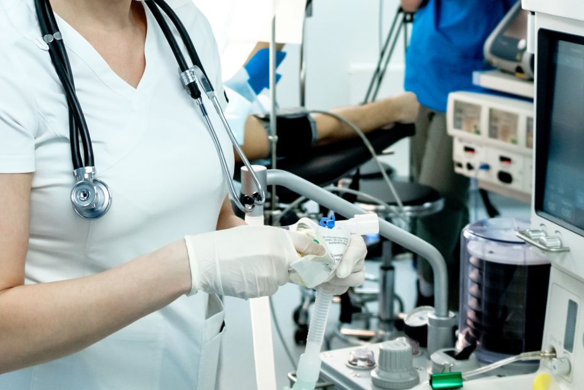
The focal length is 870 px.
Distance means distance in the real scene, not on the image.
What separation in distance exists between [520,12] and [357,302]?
1.17 m

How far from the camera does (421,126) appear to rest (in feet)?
10.2

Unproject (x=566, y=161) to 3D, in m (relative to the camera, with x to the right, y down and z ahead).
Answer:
(0.37, -0.04, 1.15)

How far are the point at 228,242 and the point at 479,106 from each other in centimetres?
175

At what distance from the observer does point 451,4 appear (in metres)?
2.86

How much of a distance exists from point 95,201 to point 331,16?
12.3ft

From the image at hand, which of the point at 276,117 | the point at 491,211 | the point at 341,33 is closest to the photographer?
the point at 276,117

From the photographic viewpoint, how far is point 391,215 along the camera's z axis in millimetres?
2680

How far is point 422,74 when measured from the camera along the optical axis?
2978mm

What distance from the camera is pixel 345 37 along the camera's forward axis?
15.0 feet

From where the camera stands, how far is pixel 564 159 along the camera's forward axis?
1154mm

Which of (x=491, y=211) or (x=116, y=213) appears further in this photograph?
(x=491, y=211)

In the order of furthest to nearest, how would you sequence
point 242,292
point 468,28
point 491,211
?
point 491,211, point 468,28, point 242,292

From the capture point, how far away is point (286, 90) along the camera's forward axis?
14.9 feet

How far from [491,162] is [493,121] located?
13cm

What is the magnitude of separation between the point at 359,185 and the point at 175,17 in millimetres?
1629

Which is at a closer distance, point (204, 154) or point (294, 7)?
point (204, 154)

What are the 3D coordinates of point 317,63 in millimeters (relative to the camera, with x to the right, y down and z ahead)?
(134, -696, 4583)

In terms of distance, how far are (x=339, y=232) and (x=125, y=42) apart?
0.37 m

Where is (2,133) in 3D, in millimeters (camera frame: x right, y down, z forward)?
(-303, -65, 908)

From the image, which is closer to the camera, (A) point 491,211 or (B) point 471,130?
(B) point 471,130

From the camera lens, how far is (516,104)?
2.46m

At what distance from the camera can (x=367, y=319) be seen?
3157 millimetres
